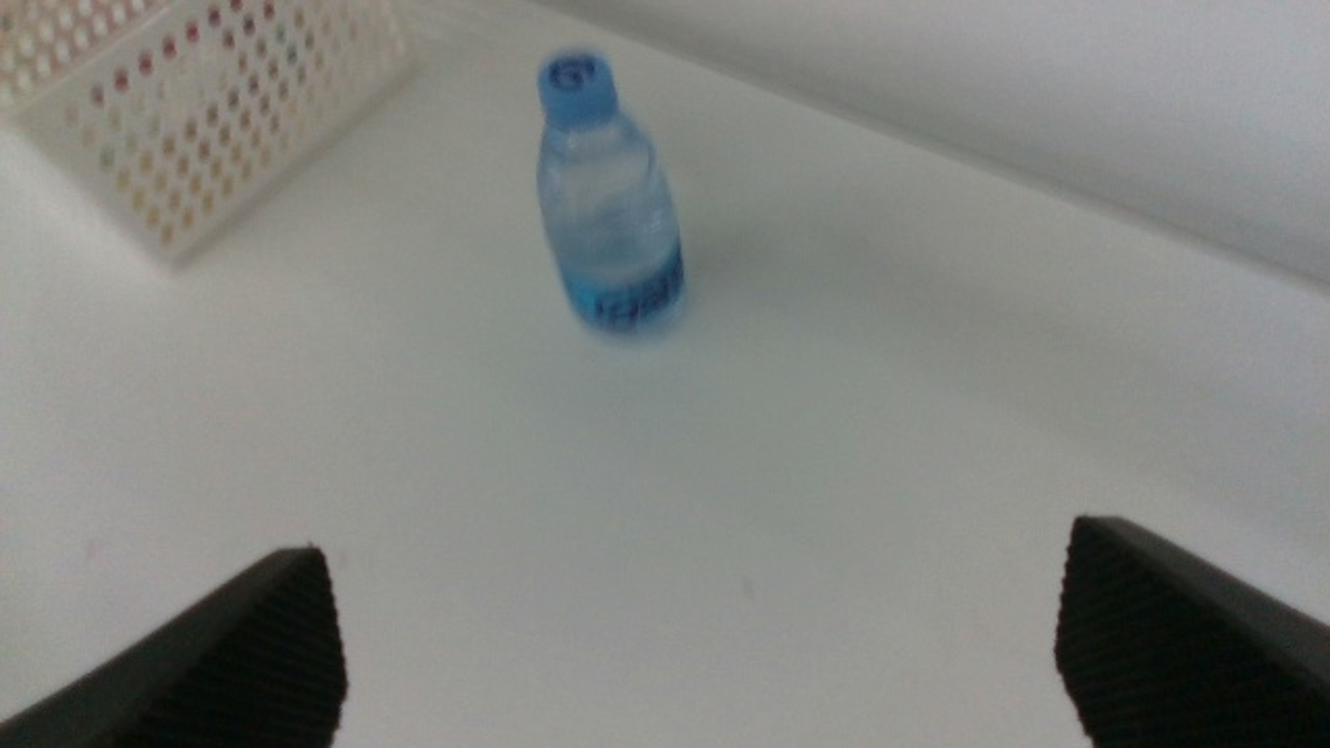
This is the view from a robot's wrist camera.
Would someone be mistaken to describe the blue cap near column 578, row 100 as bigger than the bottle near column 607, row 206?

Yes.

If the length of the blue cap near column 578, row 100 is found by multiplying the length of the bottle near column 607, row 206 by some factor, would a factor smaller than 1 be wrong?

No.

